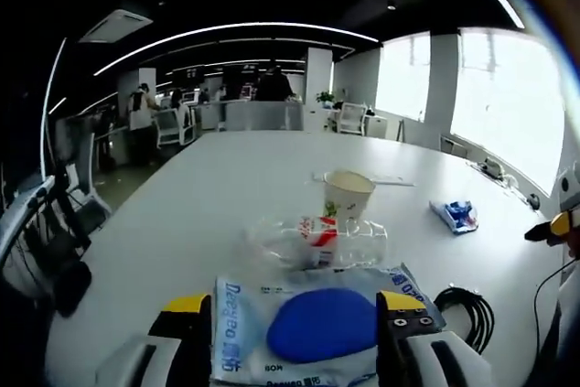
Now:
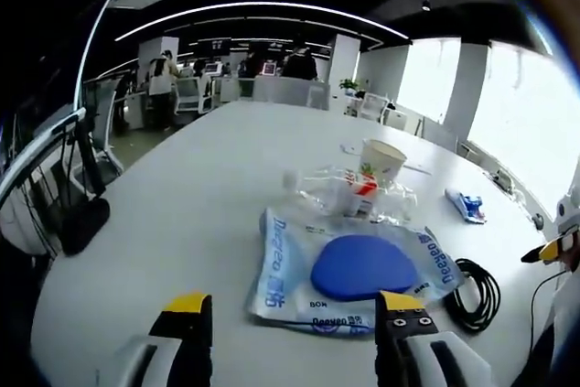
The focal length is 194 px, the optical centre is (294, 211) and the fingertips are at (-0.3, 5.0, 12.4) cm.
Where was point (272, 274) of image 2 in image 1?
[226, 342]
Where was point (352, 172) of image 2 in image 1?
[308, 219]
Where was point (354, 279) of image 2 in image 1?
[313, 339]
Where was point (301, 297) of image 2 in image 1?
[256, 362]
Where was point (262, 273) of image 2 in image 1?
[215, 342]
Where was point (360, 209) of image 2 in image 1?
[321, 259]
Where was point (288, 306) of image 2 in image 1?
[243, 371]
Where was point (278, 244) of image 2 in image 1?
[231, 312]
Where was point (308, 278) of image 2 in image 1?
[264, 342]
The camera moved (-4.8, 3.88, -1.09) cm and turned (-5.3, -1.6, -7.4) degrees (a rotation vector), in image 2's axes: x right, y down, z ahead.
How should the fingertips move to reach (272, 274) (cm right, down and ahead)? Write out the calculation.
In image 1: (226, 342)
Lens distortion: too large to triangulate
Depth by eye ≈ 15.0 cm
Right of the camera ≈ -1.8 cm
Down from the camera ≈ 5.1 cm
Offset = (right, down, depth) − fingertips = (-1.8, 5.1, 15.0) − (-0.3, 5.0, 12.4) = (-1.5, 0.1, 2.6) cm
If I closed now, would that point be between the fingertips? no
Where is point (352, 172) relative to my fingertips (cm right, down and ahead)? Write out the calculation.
In image 1: (308, 219)
Lens distortion: small
Without the rotation = (308, 219) rotated by (5.3, 1.6, 7.4) degrees = (313, 203)
Disparity in x = 313 − 352 = -39 px
Pixels from centre = 313 − 294 = 19 px
Depth = (focal length × move right − pixels from centre × move ahead) ÷ disparity = (194 × (-4.8) − 19 × (-1.09)) ÷ (-39) = (-931.2 − (-20.71)) ÷ (-39) = -910.49 ÷ (-39) = 23.3 cm
Right of the camera ≈ 7.4 cm
Down from the camera ≈ -4.9 cm
Offset = (right, down, depth) − fingertips = (7.4, -4.9, 23.3) − (-0.3, 5.0, 12.4) = (7.7, -9.9, 10.9) cm
If I closed now, would that point be between the fingertips? no
